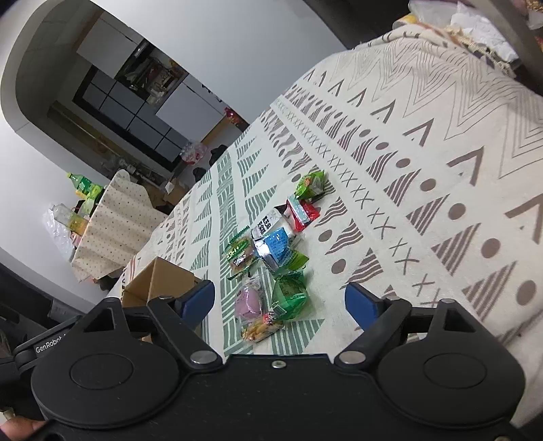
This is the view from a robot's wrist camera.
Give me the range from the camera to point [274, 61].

1304 millimetres

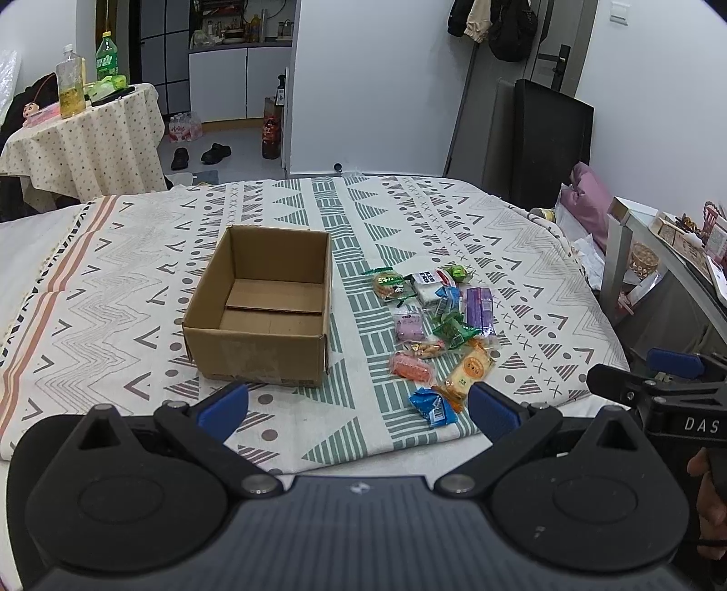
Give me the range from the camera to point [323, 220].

681 millimetres

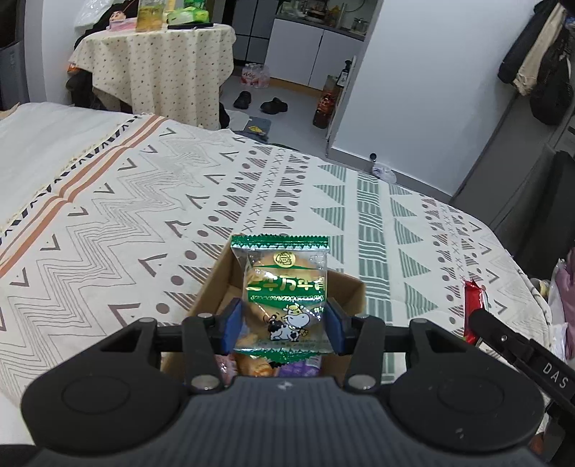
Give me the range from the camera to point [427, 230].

533 millimetres

